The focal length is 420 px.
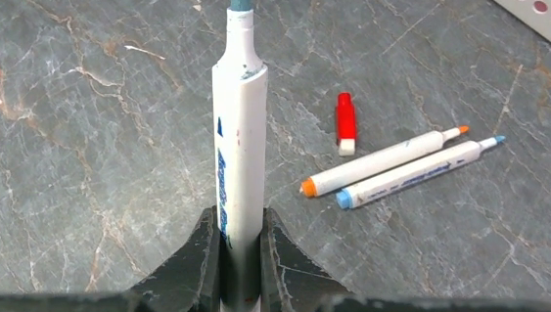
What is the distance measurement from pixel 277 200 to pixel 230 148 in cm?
17.4

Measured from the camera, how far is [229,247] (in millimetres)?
116

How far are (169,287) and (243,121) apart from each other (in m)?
0.039

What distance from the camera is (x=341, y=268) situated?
0.256m

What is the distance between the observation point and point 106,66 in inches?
12.15

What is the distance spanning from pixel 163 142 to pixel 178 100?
33 millimetres

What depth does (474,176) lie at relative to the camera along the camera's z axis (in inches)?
10.72

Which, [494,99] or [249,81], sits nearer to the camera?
[249,81]

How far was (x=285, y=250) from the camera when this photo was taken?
10.2cm

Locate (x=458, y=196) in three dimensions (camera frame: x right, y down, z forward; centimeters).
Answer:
(11.3, 2.5, 26.9)

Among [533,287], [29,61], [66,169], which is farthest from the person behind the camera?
[29,61]

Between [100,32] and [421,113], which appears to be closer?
[421,113]

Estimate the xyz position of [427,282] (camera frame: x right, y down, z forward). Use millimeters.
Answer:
(89, 75, 252)

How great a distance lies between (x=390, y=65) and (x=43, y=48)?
0.260 meters

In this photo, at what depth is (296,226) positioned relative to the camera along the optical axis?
266mm

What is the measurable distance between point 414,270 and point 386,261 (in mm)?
17

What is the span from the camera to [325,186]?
26.4cm

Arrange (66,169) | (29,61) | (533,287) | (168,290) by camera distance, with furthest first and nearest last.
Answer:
(29,61)
(66,169)
(533,287)
(168,290)

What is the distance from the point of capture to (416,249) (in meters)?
0.259

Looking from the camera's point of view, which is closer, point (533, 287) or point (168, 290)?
point (168, 290)

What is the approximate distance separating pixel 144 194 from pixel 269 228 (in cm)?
17.9

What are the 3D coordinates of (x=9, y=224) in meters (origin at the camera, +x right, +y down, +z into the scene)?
(-0.180, 0.046, 0.272)

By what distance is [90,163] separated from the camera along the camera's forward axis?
0.284 metres
